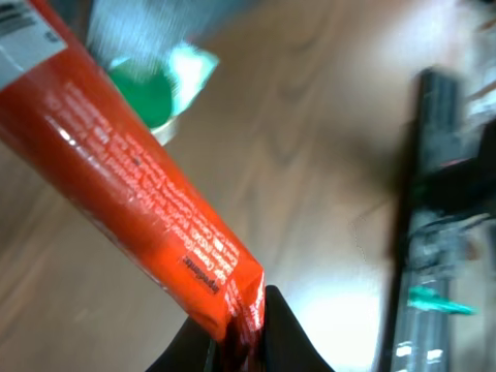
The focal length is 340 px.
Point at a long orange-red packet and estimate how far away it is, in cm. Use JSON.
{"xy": [125, 181], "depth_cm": 6.1}
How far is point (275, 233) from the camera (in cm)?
39.8
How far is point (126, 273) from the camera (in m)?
0.351
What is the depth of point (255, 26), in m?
0.470
